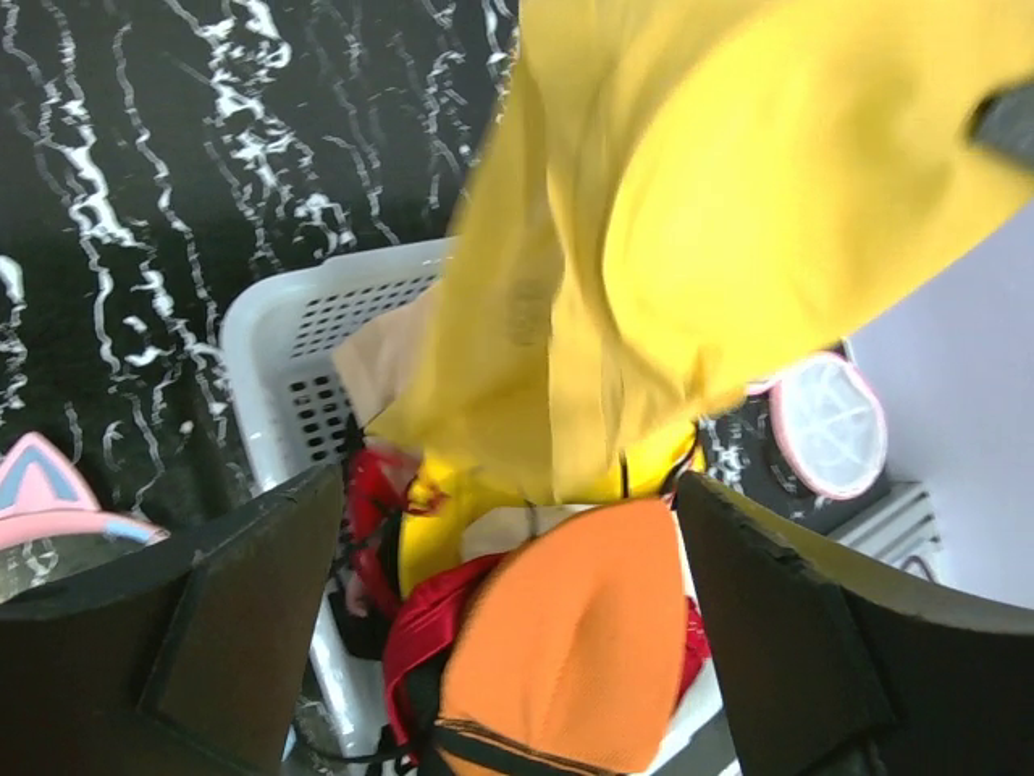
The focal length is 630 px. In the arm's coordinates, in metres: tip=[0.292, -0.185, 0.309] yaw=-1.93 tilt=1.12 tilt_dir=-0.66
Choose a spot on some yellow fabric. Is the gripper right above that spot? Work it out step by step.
Yellow fabric: at (716, 181)
Spot straight below the gripper: (274, 489)
Offset right in the picture ≈ 0.060 m
Offset up in the picture ≈ 0.085 m
Picture right, in the arm's axes = (cos(yaw), sin(yaw)) = (cos(-1.93), sin(-1.93)) = (-0.352, -0.936)
Picture up, in the arm's axes = (-sin(yaw), cos(yaw)) = (0.936, -0.352)
Move = offset right · picture right + offset up · picture up = 0.060 · (-0.352, -0.936) + 0.085 · (0.936, -0.352) = (0.058, -0.086) m
New position = tip + move = (0.292, -0.185) + (0.058, -0.086) = (0.350, -0.271) m
Distance to move = √(0.058² + (-0.086)²) = 0.104 m
Lined up (within 0.02 m)? 0.104 ≥ 0.02, so no
